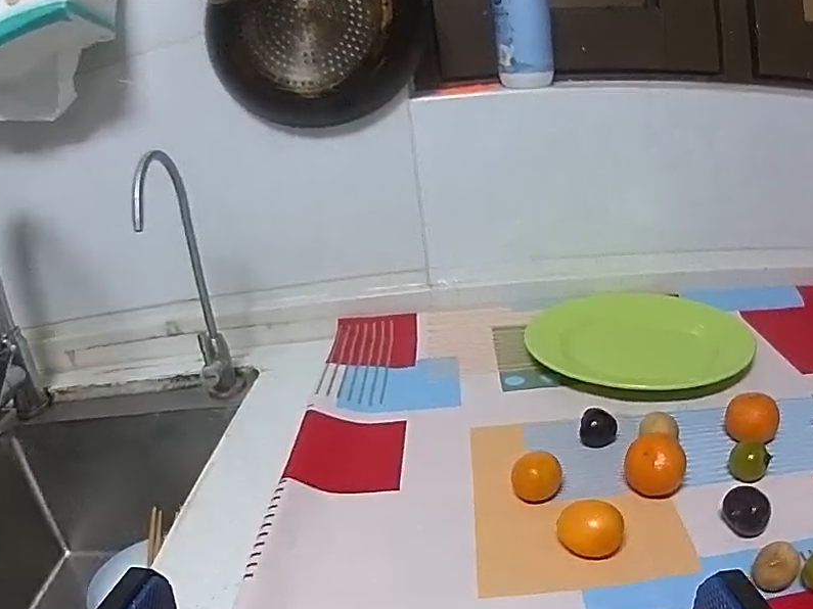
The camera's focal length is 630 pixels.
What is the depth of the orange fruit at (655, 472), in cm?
39.4
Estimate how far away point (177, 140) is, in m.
0.605
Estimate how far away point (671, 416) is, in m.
0.429
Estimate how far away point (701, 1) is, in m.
0.577
